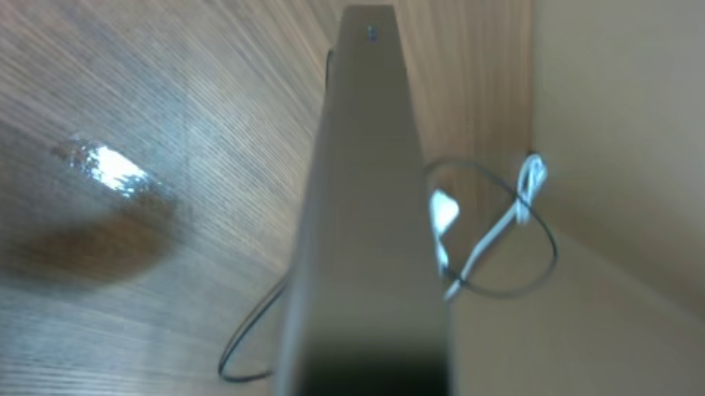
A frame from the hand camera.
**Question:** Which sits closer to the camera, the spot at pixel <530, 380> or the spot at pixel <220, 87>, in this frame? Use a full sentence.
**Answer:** Out of the spot at pixel <530, 380> and the spot at pixel <220, 87>, closest to the camera is the spot at pixel <220, 87>.

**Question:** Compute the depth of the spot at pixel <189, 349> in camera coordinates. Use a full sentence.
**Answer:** Relative to the camera, the spot at pixel <189, 349> sits at a depth of 40.8 cm.

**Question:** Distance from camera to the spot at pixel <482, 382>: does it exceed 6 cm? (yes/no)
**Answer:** yes

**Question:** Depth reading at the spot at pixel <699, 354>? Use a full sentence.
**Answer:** The estimated depth of the spot at pixel <699, 354> from the camera is 80.0 cm.

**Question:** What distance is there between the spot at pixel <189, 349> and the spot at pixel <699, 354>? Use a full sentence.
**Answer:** A string stretched from the spot at pixel <189, 349> to the spot at pixel <699, 354> would measure 84.3 cm.

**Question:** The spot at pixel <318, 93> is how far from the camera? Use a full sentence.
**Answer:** The estimated depth of the spot at pixel <318, 93> from the camera is 34.8 cm.

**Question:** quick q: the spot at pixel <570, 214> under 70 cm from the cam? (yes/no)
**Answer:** no

